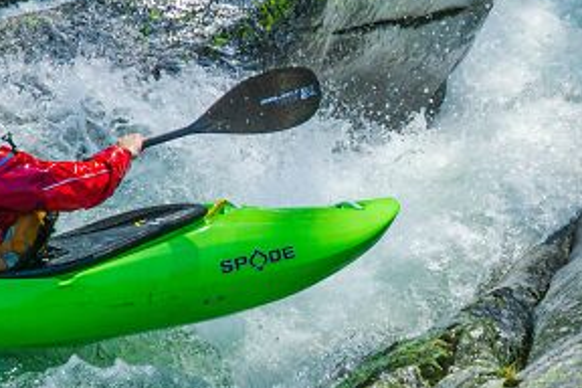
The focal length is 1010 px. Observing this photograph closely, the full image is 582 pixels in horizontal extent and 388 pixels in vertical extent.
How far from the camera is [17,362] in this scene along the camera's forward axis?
5171mm

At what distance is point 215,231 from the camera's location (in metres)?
5.43

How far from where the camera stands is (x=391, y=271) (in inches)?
254

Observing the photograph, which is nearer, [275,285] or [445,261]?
[275,285]

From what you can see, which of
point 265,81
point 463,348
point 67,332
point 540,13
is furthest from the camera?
point 540,13

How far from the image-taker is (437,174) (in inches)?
309

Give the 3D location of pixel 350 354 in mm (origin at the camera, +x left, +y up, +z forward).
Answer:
(-325, -861, 5481)

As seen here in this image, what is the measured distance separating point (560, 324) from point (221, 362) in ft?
6.73

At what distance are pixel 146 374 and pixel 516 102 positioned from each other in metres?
5.14

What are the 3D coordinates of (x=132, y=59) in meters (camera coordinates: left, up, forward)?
(1.04, 0.89, 6.77)

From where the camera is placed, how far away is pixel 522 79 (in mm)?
9502

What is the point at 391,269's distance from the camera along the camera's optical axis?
647 cm

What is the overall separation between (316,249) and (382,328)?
0.65m

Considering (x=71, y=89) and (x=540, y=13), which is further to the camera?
(x=540, y=13)

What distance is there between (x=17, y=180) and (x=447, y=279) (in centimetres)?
282

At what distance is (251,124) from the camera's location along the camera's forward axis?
20.2 ft

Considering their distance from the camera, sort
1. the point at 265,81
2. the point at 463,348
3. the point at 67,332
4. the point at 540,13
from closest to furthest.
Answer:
1. the point at 463,348
2. the point at 67,332
3. the point at 265,81
4. the point at 540,13

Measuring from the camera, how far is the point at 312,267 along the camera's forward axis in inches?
221

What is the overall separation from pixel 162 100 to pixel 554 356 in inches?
156

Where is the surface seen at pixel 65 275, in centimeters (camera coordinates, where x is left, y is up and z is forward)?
(109, -40, 508)

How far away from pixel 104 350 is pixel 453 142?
158 inches

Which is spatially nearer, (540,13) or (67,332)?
(67,332)

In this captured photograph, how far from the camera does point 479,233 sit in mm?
6902
